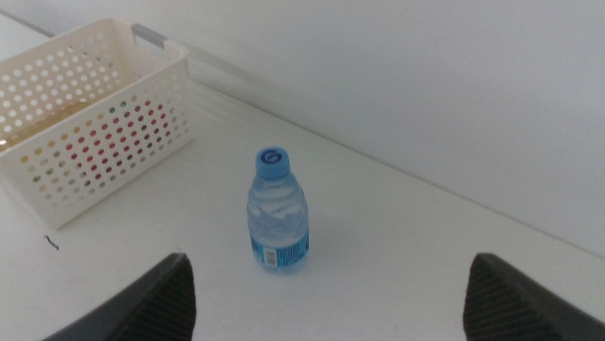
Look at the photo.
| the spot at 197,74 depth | 813 mm |
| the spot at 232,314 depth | 483 mm |
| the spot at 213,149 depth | 663 mm |
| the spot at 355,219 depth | 579 mm |
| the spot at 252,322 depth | 477 mm |
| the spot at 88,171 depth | 546 mm |
